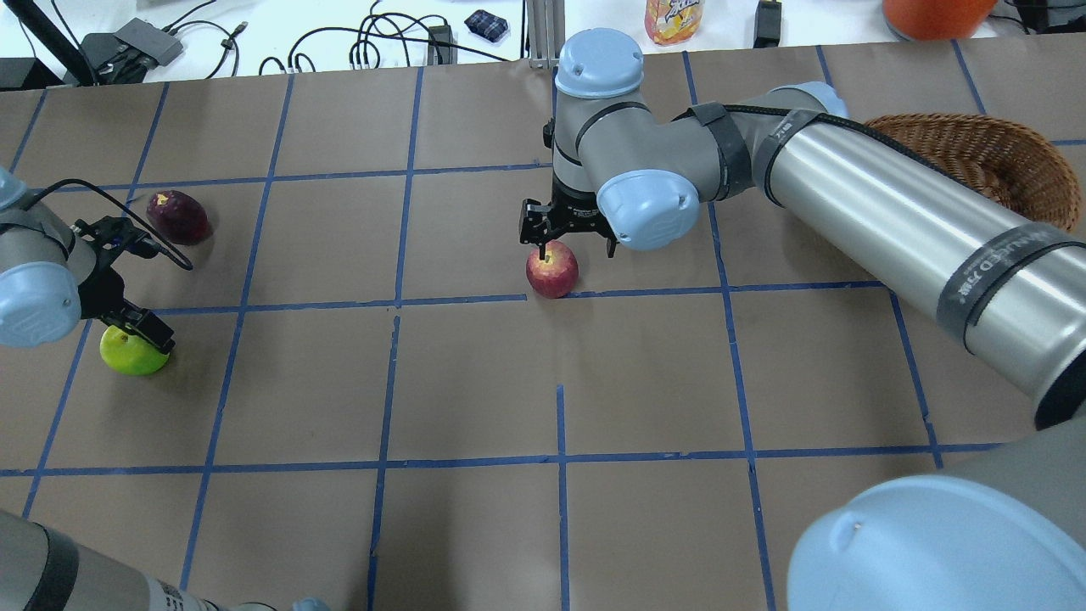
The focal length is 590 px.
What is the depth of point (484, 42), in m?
1.214
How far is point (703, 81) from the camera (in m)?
1.038
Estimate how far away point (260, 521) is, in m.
0.773
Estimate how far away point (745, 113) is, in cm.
49.6
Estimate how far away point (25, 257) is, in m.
0.564
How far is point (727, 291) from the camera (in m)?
0.873
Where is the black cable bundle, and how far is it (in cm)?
(439, 36), 118.2 cm
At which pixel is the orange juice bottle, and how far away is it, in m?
(667, 22), 1.147 m
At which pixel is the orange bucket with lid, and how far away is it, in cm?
(916, 20), 110.9 cm
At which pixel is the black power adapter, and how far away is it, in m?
(768, 14), 1.175 m
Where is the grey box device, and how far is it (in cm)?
(161, 47), 122.8 cm
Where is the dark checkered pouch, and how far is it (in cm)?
(490, 27), 121.0 cm
